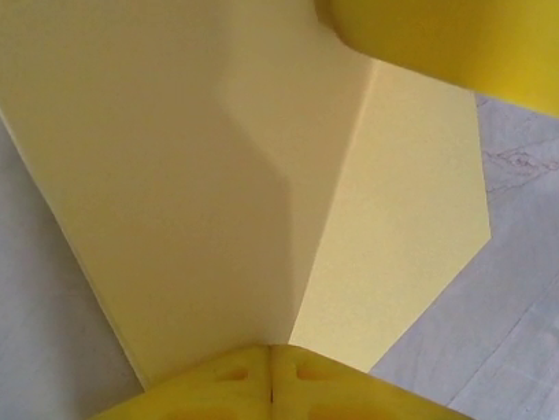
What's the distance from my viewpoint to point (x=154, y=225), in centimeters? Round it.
8
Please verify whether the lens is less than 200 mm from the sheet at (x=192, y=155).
Yes
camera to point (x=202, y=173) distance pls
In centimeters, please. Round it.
8
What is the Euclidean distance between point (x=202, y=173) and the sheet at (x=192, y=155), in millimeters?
3
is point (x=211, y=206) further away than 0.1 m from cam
No
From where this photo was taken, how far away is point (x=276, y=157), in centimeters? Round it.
9
